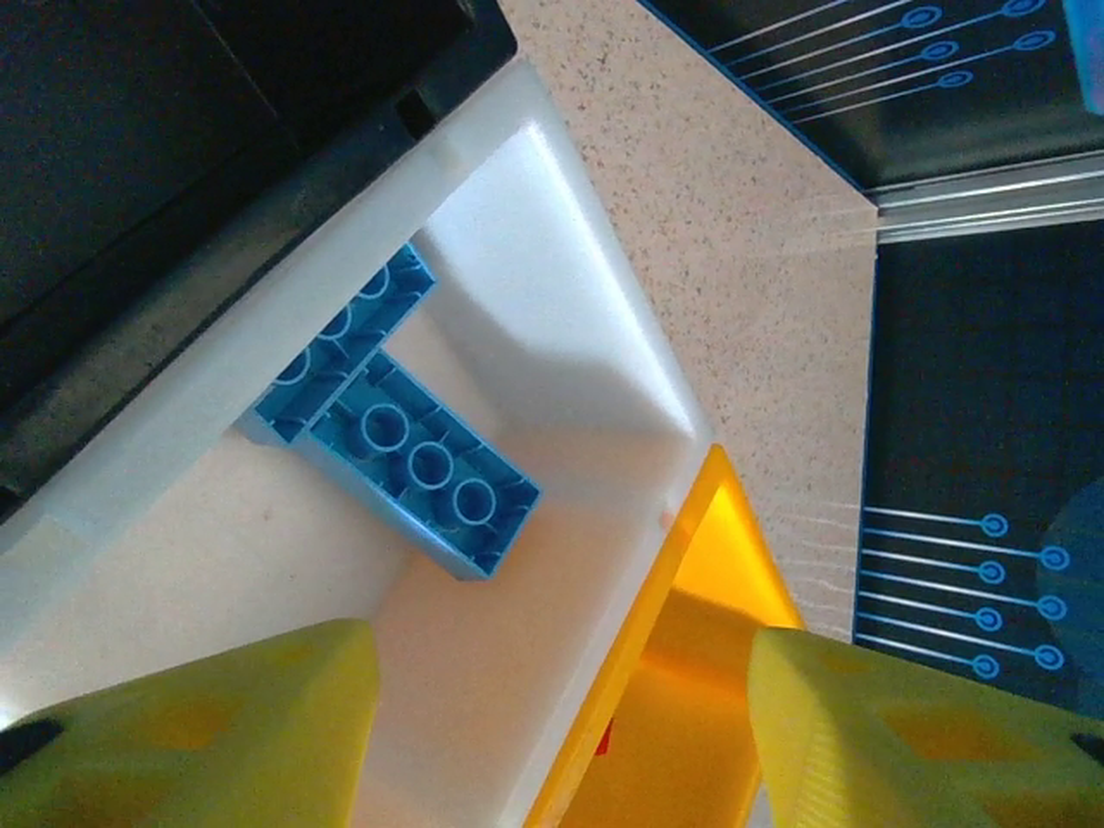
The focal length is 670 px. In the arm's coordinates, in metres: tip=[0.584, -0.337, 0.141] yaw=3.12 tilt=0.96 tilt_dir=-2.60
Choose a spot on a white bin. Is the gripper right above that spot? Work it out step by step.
White bin: pixel (518, 225)
Where the gripper would land: (209, 542)
Offset right in the image ≈ 0.048 m
Offset up in the image ≈ 0.078 m
Image right, in the arm's axes = (cos(yaw), sin(yaw)) = (cos(3.12), sin(3.12)) = (-1.000, 0.022)
Image up, in the arm's axes = (-sin(yaw), cos(yaw)) = (-0.022, -1.000)
Move = offset right * image right + offset up * image up = 0.048 * (-1.000, 0.022) + 0.078 * (-0.022, -1.000) = (-0.050, -0.077) m
New position = tip + move = (0.584, -0.337) + (-0.050, -0.077) = (0.534, -0.414) m
Distance to move = sqrt((-0.050)^2 + (-0.077)^2) = 0.092 m
Lined up (within 0.02 m)? 0.092 >= 0.02, so no
